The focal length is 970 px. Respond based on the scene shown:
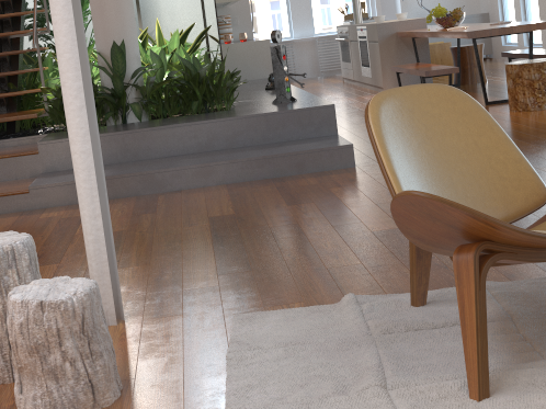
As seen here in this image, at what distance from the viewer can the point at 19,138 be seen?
7.22 meters

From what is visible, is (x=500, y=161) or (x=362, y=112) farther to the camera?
(x=362, y=112)

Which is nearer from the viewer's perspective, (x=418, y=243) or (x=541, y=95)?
(x=418, y=243)

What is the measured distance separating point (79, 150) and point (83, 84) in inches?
9.6

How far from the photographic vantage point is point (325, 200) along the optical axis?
5.32 metres

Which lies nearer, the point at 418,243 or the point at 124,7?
the point at 418,243

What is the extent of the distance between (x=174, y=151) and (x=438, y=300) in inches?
148

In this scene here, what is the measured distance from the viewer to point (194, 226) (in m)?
5.04

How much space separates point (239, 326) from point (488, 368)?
103 cm

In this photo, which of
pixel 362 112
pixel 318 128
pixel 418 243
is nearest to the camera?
pixel 418 243

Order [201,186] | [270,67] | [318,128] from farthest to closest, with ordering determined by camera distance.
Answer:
[270,67] → [318,128] → [201,186]

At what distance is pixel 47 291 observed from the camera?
2704mm

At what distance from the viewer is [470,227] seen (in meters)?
2.45

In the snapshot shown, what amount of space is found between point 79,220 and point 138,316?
2.16 metres

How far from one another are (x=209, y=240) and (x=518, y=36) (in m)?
10.7

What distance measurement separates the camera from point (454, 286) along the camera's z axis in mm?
3451

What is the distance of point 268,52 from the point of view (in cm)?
1102

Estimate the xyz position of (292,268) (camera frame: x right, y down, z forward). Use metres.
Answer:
(0.08, 0.25, 3.97)

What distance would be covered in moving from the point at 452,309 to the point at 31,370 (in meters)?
1.34

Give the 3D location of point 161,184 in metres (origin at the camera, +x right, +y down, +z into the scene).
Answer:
(-0.71, -0.13, 6.22)

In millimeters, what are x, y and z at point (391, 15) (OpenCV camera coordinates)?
(1986, -3146, 16075)

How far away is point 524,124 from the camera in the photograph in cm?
736

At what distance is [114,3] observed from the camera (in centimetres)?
718
